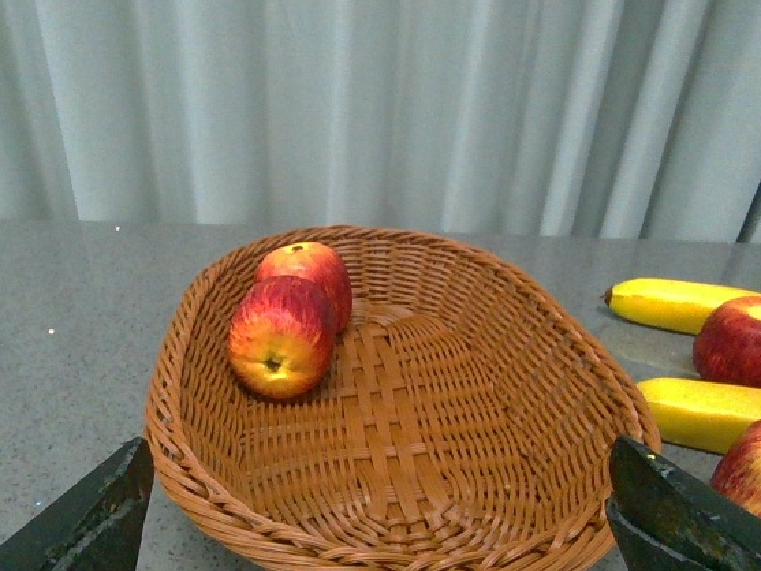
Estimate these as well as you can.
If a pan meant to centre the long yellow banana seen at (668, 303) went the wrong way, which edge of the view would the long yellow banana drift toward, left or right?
right

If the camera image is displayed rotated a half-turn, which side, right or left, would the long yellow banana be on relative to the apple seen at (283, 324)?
left

